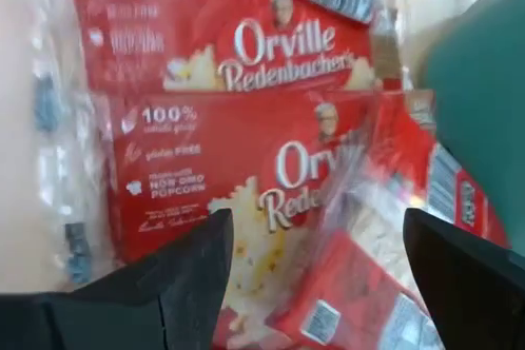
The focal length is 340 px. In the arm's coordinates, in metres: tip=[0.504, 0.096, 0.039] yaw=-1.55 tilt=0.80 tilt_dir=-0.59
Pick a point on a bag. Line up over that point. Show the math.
Bag: at (241, 182)
Spot straight below the gripper: (294, 224)
Error right in the image ~ -0.022 m
Error up in the image ~ 0.013 m
Image right, in the arm's axes = (cos(yaw), sin(yaw)) = (cos(-1.55), sin(-1.55)) = (0.021, -1.000)
Image up, in the arm's axes = (-sin(yaw), cos(yaw)) = (1.000, 0.021)
Move = error right * image right + error up * image up = -0.022 * (0.021, -1.000) + 0.013 * (1.000, 0.021) = (0.013, 0.022) m
Goal = tip + move = (0.504, 0.096) + (0.013, 0.022) = (0.517, 0.118) m
Length of the move = sqrt(0.013**2 + 0.022**2) = 0.026 m
Lined up before moving (within 0.02 m)? 0.026 >= 0.02, so no
